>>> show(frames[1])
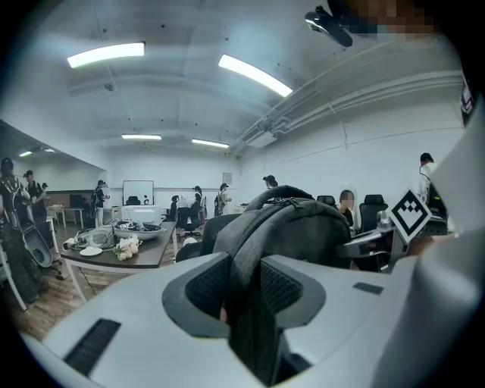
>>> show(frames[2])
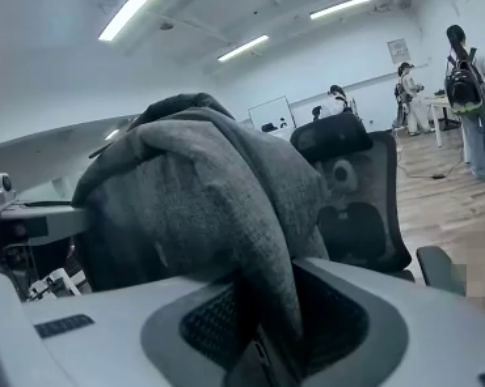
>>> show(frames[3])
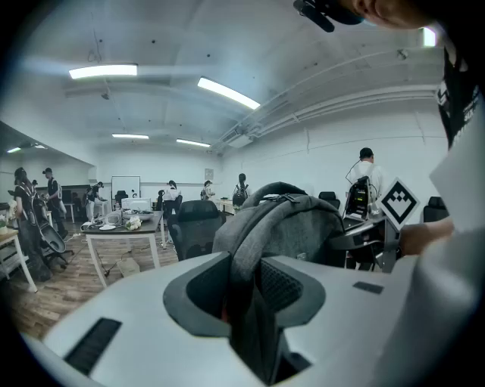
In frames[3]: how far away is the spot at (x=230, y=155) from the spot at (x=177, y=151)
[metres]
Approx. 2.52 meters

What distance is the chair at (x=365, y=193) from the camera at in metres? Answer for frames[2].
Approx. 0.73 meters

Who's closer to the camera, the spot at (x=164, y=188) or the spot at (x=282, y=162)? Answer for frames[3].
The spot at (x=282, y=162)

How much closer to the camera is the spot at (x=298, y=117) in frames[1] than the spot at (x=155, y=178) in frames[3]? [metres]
2.11 meters

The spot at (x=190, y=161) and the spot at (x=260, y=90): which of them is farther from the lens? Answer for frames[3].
The spot at (x=190, y=161)

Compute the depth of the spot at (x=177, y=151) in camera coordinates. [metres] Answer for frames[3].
Approx. 4.79 meters

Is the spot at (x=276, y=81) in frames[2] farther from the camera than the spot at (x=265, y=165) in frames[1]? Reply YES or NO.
YES

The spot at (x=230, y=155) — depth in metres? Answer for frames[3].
Approx. 5.39 meters

